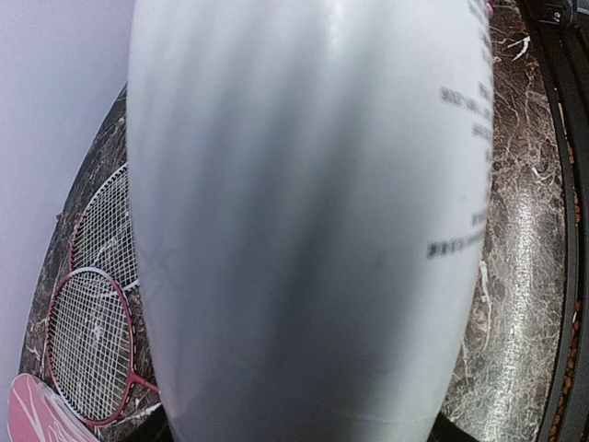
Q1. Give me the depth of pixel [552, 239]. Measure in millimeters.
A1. 184

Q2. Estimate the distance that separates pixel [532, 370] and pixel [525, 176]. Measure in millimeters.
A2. 153

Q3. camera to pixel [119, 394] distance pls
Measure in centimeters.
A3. 28.8

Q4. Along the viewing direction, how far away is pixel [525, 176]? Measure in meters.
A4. 0.209

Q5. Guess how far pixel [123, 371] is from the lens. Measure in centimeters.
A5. 29.6

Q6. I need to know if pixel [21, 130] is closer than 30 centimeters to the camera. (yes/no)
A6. no

